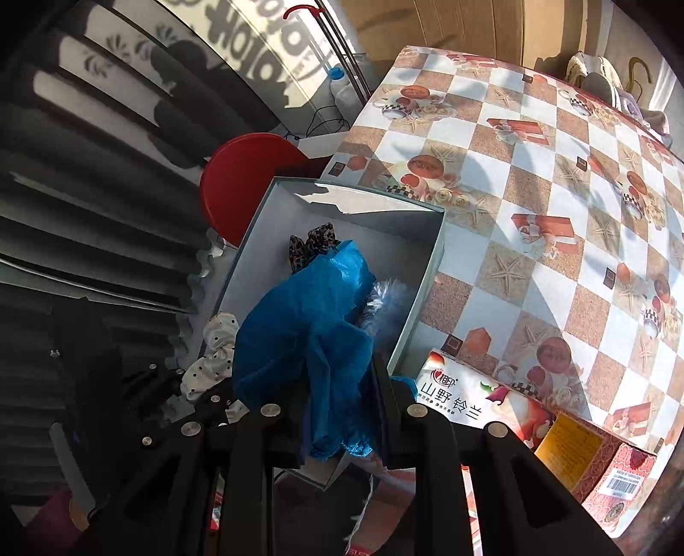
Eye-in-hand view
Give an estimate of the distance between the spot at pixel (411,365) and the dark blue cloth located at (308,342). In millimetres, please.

224

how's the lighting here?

Strong, uneven light leaves bright patches and hard shadows across the scene.

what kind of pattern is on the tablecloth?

It has a checkered pattern in white and brown tones with starfish and other printed decorations.

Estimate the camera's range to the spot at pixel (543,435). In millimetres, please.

169

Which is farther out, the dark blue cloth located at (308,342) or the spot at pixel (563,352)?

spot at pixel (563,352)

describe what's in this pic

A black gripper holds a crumpled blue sheet of material over an open grey box, next to a table with a patterned tablecloth, a printed carton and a round red object.

